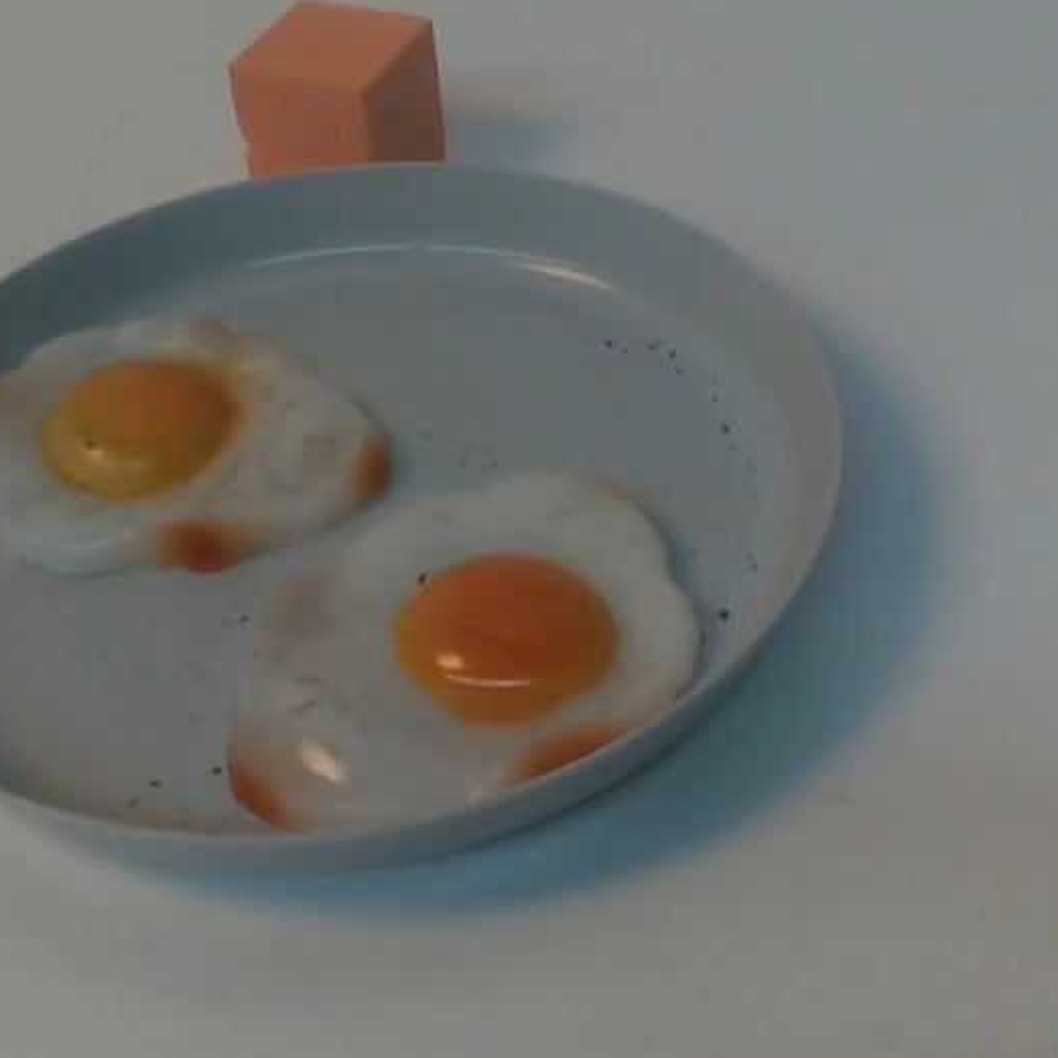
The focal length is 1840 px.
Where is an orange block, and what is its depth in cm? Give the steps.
Location: (338, 74)
Opposite edges: (233, 93), (437, 73)
Apparent size = sqrt((437 - 233)**2 + (93 - 73)**2) = 205 px
Real size ~ 4.7 cm
Distance from the camera = focal length * real size / apparent size = 1840 * 4.7 / 205 = 42.2 cm
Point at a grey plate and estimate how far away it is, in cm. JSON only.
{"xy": [555, 338], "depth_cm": 37.8}
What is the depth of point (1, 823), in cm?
30.5
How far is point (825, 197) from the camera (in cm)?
41.2
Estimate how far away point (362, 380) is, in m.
0.37
